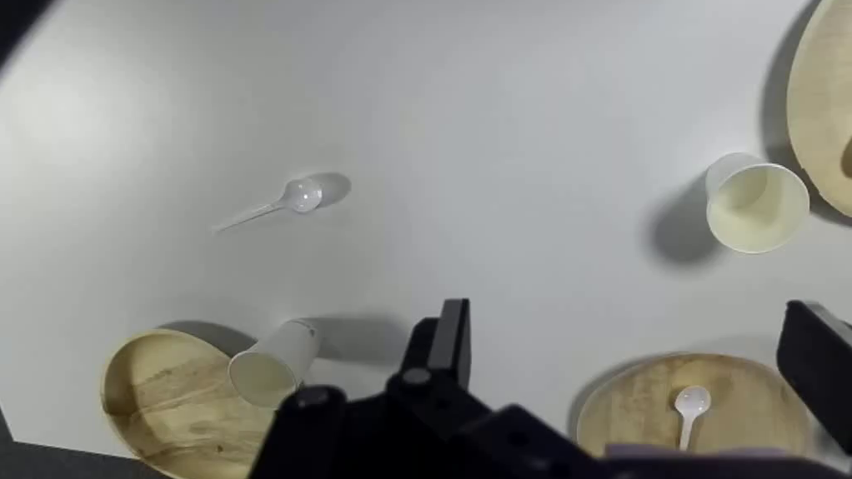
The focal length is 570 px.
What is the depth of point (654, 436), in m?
0.67
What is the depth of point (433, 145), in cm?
57.6
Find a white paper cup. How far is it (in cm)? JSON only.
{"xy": [757, 193], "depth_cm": 54.4}
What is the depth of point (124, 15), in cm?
57.0
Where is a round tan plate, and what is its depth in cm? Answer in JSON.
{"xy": [182, 420], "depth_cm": 78.3}
